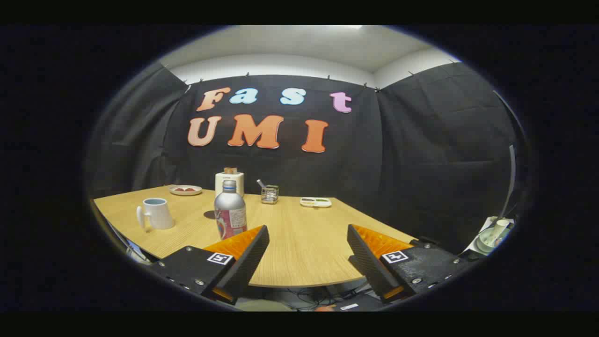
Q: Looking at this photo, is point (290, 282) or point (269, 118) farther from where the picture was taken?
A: It would be point (269, 118).
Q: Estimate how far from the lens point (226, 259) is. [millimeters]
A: Depth: 67 mm.
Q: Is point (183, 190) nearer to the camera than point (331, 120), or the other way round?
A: Point (183, 190).
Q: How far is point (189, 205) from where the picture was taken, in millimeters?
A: About 500 mm.
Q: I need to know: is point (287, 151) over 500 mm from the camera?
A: yes
